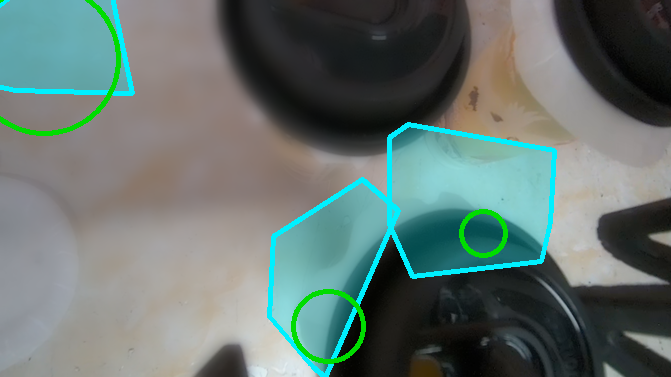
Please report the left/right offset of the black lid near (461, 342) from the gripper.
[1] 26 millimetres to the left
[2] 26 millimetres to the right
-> 2
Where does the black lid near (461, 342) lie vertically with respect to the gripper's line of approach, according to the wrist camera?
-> 10 millimetres up.
